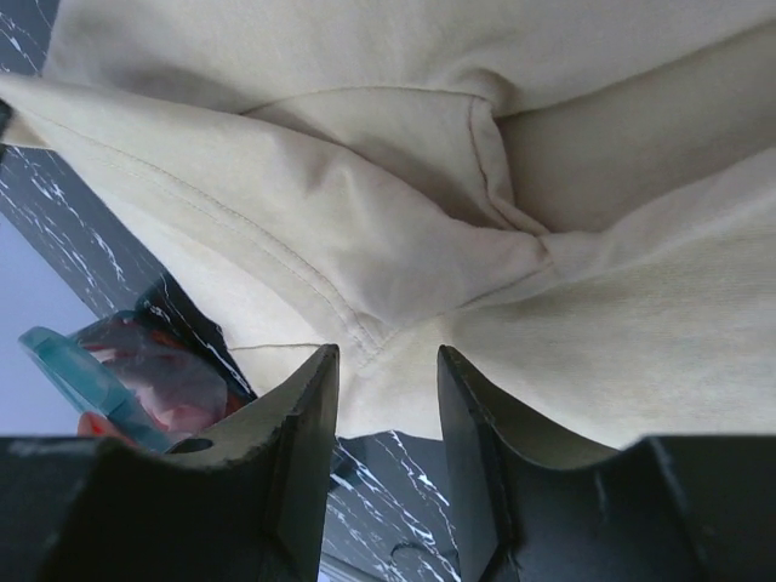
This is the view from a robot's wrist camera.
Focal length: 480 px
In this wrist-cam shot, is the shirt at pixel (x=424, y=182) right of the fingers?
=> Yes
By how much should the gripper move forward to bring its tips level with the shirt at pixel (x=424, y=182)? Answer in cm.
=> 3.1
